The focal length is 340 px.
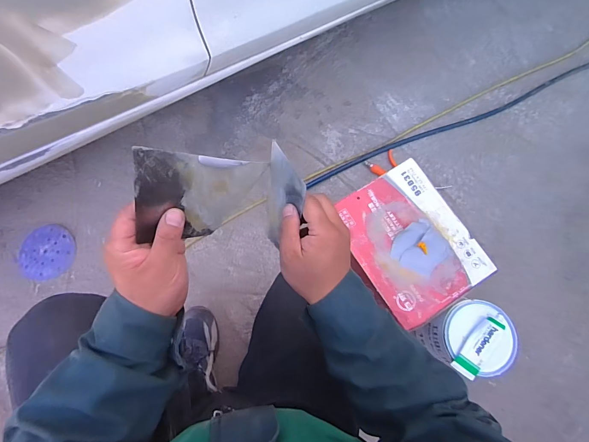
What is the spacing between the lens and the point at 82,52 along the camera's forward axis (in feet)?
1.75

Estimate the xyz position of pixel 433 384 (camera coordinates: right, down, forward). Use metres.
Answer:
(0.158, 0.186, 0.381)

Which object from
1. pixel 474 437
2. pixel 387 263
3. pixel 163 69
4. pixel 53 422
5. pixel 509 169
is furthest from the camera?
pixel 509 169

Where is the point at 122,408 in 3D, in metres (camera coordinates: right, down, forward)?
(-0.164, 0.178, 0.319)

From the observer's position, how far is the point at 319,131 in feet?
3.31

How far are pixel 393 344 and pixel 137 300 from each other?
0.28 meters

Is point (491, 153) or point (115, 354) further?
point (491, 153)

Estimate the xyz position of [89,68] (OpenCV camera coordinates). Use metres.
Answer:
(-0.344, -0.255, 0.563)

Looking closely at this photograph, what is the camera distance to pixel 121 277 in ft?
1.05

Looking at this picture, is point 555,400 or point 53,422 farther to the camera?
point 555,400

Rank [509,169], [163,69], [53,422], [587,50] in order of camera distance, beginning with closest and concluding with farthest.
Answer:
[53,422] < [163,69] < [509,169] < [587,50]

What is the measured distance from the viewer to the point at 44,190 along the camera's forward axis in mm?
948

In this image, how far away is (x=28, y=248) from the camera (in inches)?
35.31

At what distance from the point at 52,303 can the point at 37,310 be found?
0.82 inches

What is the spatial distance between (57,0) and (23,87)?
0.17 meters

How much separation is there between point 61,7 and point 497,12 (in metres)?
1.29

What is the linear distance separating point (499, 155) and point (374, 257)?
1.866 ft

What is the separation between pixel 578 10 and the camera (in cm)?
115.4

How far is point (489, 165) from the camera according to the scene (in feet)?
3.21

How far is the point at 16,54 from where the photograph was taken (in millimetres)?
479

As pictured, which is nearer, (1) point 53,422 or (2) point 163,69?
(1) point 53,422

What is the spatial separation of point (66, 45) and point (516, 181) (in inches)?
42.65

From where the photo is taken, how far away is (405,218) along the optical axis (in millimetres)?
755
